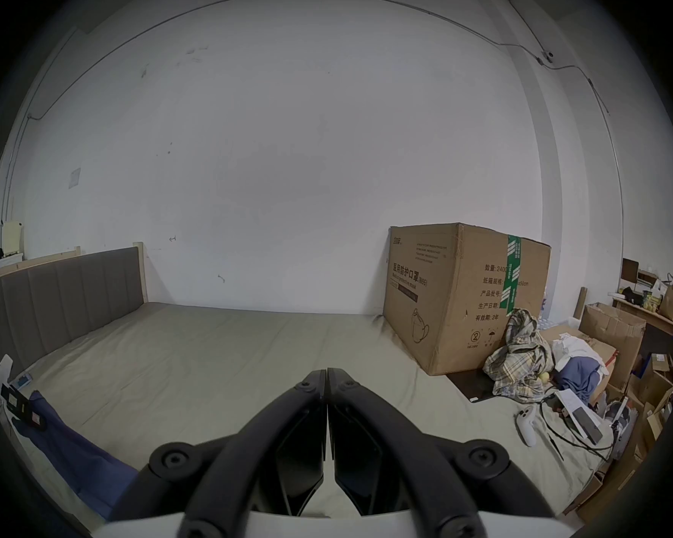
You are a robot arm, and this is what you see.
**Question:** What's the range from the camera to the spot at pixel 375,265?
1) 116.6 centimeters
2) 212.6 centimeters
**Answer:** 1) 116.6 centimeters

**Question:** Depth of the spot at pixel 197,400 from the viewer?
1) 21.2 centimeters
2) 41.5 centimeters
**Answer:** 2) 41.5 centimeters

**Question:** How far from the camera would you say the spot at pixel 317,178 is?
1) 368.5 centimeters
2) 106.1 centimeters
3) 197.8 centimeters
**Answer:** 2) 106.1 centimeters

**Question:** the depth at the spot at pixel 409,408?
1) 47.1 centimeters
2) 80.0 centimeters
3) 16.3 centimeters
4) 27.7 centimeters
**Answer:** 1) 47.1 centimeters

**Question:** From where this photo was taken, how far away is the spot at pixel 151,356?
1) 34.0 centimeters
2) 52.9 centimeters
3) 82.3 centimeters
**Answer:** 2) 52.9 centimeters

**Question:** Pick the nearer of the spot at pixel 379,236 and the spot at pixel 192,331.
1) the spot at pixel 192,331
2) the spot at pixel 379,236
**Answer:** 1) the spot at pixel 192,331

